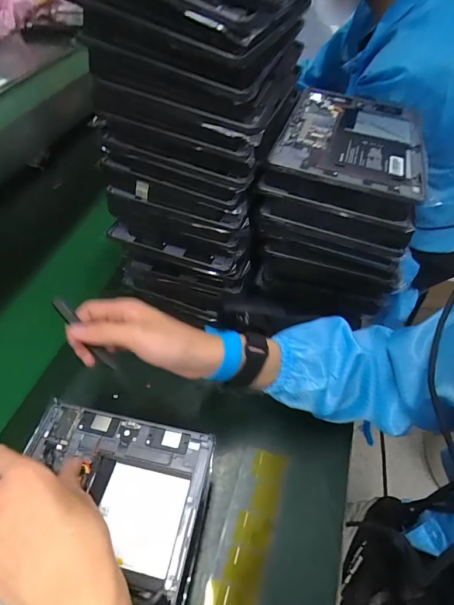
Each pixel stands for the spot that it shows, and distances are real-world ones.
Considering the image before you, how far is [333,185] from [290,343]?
171mm

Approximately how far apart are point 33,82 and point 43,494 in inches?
47.67

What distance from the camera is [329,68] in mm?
810

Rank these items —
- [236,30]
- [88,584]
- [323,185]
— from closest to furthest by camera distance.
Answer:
[88,584], [236,30], [323,185]

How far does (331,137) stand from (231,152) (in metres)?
0.167

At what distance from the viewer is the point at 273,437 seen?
44.4 cm

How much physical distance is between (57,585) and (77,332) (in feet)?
0.598

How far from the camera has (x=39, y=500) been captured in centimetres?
24.2

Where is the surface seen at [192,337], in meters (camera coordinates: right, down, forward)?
(-0.031, 0.032, 0.337)

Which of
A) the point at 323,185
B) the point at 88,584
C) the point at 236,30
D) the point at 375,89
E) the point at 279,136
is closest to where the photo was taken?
the point at 88,584

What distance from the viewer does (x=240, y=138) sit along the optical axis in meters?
0.347

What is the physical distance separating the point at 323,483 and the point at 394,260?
0.261m

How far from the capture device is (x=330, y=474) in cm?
41.5

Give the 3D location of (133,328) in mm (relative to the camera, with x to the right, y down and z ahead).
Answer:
(-83, 23, 324)

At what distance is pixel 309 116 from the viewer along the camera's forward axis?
1.605 ft

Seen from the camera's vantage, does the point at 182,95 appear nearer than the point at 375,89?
Yes

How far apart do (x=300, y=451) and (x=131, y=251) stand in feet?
1.057

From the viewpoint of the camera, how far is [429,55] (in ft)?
1.597

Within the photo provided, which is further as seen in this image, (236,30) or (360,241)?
(360,241)

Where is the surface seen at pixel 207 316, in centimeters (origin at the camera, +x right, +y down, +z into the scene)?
(-2.8, 2.1, 53.6)

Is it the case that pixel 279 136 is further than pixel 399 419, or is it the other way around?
pixel 279 136

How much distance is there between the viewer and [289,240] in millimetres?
438

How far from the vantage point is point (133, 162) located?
401 mm
